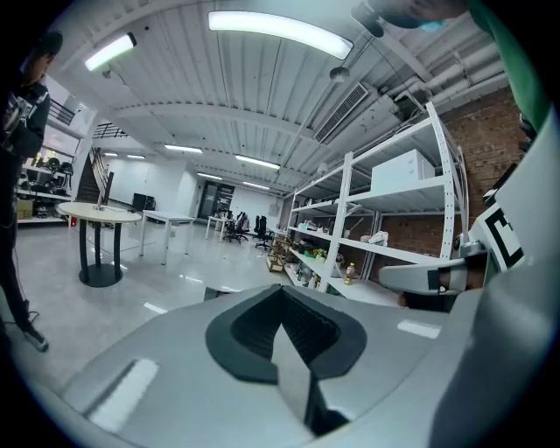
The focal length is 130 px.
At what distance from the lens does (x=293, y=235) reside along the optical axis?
409.0cm

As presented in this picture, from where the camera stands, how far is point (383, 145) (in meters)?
0.839

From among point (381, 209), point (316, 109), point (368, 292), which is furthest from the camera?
point (316, 109)

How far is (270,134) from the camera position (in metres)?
2.615

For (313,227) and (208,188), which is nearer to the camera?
(313,227)

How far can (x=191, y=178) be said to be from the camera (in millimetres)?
4902

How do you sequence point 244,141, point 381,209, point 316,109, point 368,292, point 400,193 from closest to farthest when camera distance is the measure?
point 400,193 → point 368,292 → point 381,209 → point 316,109 → point 244,141

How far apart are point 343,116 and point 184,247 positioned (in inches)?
152.76

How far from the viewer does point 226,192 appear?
17.909ft

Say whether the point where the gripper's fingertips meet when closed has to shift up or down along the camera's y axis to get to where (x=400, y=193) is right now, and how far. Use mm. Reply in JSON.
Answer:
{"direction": "up", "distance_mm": 244}

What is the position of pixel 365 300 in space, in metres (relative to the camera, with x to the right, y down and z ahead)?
(0.650, 0.602, 0.816)

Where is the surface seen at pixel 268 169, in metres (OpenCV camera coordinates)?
(-0.412, -1.853, 4.472)

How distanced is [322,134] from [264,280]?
8.764 ft

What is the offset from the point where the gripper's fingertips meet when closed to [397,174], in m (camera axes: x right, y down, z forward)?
(0.838, -0.393, 0.624)

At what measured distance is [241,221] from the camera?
15.585ft

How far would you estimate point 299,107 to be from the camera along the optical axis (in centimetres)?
171.8

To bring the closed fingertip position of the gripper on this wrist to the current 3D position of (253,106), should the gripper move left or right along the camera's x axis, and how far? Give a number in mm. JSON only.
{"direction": "left", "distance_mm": 466}

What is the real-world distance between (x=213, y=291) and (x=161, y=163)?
20.407 ft

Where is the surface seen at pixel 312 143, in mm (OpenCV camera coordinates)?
(730, -1728, 2642)

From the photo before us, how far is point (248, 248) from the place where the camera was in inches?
167.33

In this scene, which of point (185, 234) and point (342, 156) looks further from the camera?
point (185, 234)

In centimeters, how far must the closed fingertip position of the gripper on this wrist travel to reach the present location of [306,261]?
184.8

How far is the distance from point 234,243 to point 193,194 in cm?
297.5

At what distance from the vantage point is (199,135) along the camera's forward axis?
9.274 feet

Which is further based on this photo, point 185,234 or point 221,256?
point 185,234

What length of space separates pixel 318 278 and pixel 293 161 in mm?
3213

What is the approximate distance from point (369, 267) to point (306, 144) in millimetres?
2723
